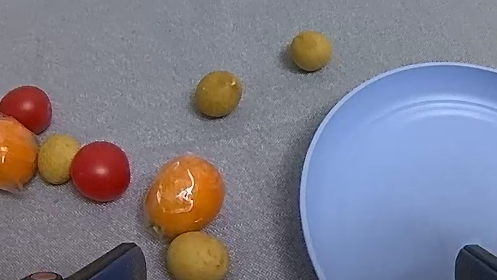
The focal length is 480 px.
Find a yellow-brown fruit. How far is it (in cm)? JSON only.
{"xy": [196, 259], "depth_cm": 20.4}
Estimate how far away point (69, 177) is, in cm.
23.6
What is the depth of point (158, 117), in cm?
28.1
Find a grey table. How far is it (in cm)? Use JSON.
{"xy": [445, 11], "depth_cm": 36.2}
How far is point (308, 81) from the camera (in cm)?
30.8
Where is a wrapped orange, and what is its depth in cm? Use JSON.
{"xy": [183, 196], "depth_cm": 21.6}
